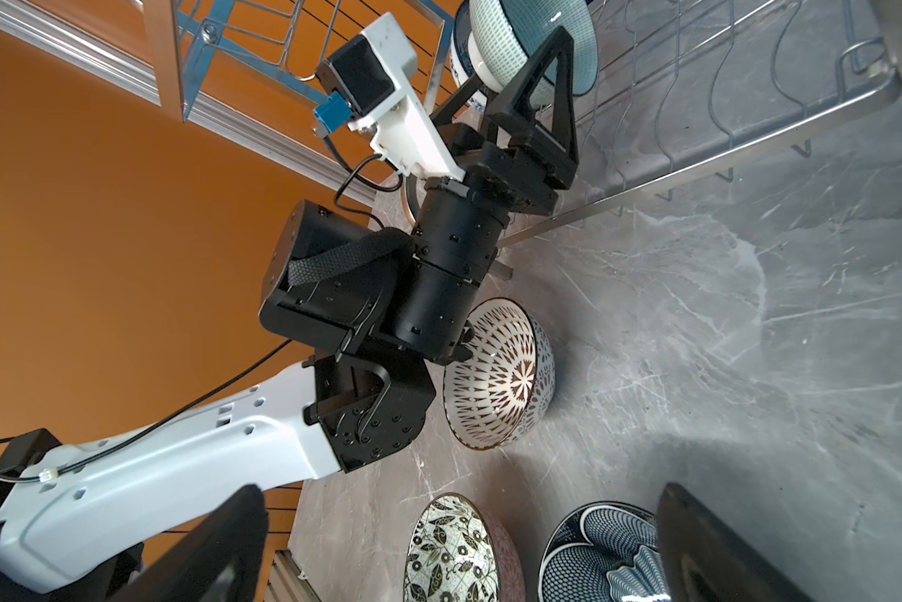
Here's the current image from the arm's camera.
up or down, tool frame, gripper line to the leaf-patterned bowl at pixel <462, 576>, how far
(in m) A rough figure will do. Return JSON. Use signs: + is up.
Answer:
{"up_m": -0.27}
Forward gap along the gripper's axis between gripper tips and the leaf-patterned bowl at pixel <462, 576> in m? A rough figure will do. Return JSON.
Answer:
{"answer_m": 0.13}
